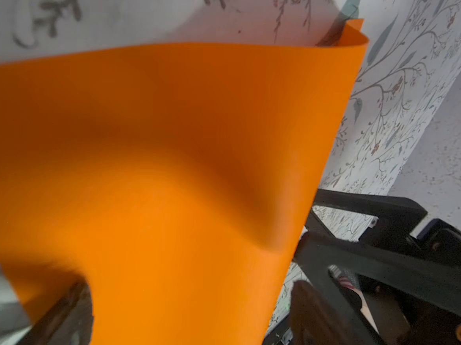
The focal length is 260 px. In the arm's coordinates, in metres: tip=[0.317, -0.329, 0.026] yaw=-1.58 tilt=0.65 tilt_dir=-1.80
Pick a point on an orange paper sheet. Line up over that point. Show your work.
Orange paper sheet: at (138, 162)
Where the gripper would land: (162, 257)
Gap right in the picture ≈ -0.003 m
Gap up in the picture ≈ 0.044 m
Picture right, in the arm's axes = (cos(yaw), sin(yaw)) = (cos(-1.58), sin(-1.58)) = (-0.009, -1.000)
Picture up, in the arm's axes = (-sin(yaw), cos(yaw)) = (1.000, -0.009)
Move = gap right × picture right + gap up × picture up = -0.003 × (-0.009, -1.000) + 0.044 × (1.000, -0.009) = (0.044, 0.003) m
New position = tip + move = (0.317, -0.329) + (0.044, 0.003) = (0.361, -0.326) m
Distance to move = √(0.044² + 0.003²) = 0.044 m
Lined up already (within 0.02 m)? 0.044 ≥ 0.02, so no
